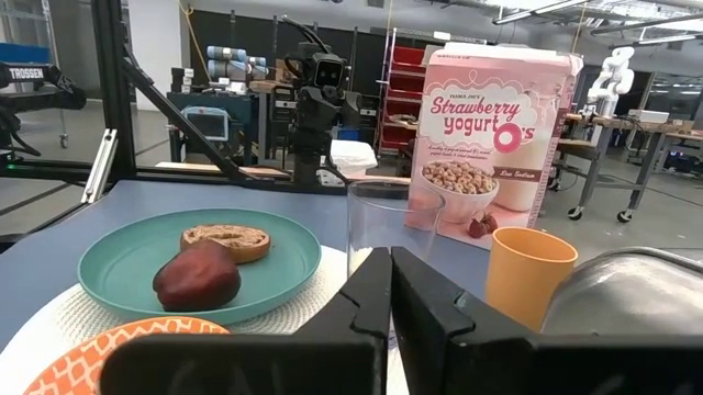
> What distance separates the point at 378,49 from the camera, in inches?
155.6
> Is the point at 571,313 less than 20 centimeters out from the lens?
yes
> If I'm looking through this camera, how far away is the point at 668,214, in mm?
3777
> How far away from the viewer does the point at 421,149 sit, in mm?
585
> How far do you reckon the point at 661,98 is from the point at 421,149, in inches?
240.0
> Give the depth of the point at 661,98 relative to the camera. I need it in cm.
481.3
